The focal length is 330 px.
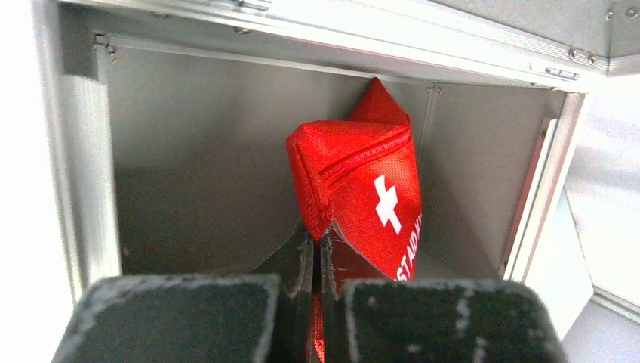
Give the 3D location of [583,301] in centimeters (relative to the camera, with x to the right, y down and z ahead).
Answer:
(54.2, 24.7, 66.7)

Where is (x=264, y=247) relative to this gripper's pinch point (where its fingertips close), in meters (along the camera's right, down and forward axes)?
(-0.042, 0.030, 0.096)

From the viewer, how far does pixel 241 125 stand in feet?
0.686

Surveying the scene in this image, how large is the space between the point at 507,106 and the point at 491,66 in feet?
0.312

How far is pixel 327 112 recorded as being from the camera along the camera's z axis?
23.8cm

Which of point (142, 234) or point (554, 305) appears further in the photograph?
point (554, 305)

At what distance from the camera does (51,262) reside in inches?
3.24

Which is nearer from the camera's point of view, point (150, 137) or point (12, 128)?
point (12, 128)

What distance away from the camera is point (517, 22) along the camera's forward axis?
139 millimetres

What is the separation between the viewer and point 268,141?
0.222m

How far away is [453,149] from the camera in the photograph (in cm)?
25.9

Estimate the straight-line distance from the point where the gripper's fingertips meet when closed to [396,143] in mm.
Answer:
74

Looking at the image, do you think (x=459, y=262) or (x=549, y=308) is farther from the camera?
(x=549, y=308)

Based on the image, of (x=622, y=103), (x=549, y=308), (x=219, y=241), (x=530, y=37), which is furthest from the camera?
(x=549, y=308)

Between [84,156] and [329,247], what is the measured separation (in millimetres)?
72

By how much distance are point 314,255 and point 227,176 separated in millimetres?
134

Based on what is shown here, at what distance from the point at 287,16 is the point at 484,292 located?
3.56 inches

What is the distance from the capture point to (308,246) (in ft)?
0.339

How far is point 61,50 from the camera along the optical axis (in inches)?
2.97

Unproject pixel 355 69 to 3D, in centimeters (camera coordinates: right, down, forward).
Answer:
(2.2, -7.6, 22.0)

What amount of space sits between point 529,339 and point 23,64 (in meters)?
0.101

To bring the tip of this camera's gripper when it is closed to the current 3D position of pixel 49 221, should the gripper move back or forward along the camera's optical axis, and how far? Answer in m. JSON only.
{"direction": "back", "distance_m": 0.070}

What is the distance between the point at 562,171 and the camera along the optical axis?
20.2 centimetres

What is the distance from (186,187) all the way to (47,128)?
0.433ft

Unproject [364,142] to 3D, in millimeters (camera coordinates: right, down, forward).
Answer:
(22, -21, 172)

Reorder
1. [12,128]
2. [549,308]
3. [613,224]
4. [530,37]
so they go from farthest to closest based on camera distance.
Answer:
[549,308] > [613,224] > [530,37] > [12,128]

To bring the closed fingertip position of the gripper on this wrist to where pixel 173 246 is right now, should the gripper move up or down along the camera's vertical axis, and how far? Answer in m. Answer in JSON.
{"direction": "down", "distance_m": 0.023}
